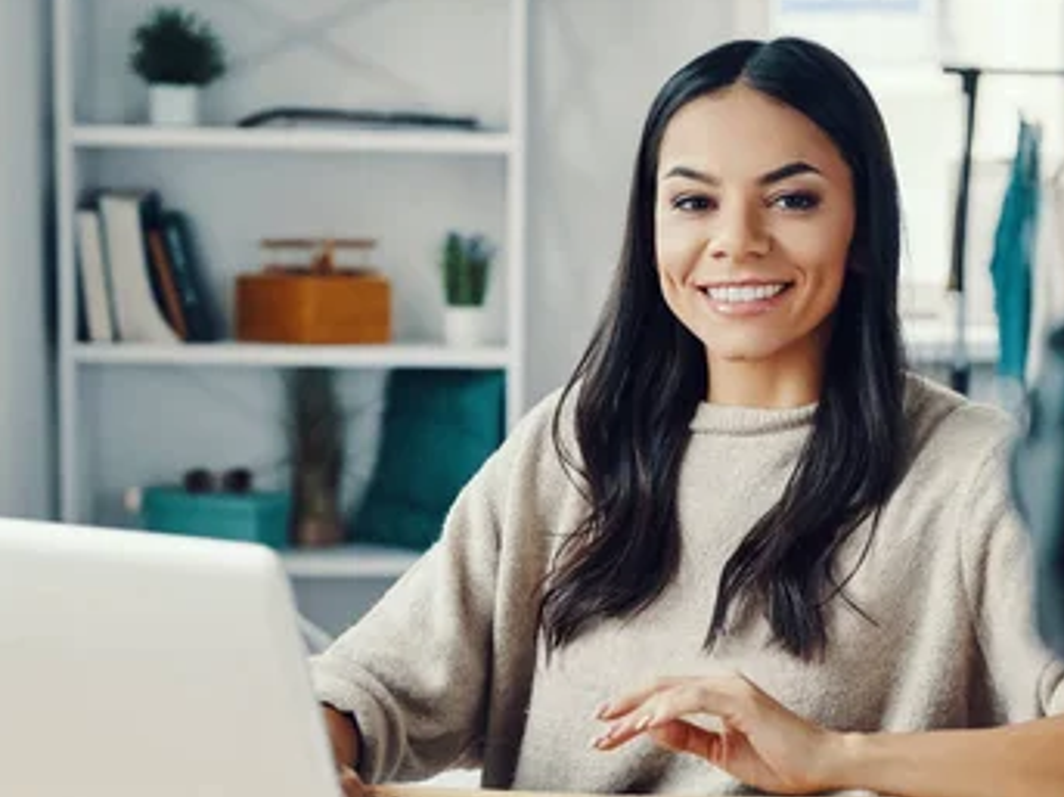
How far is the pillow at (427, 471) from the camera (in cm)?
392.0
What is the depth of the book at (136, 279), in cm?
380.1
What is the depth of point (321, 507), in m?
3.914
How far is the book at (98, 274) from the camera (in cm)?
377.9
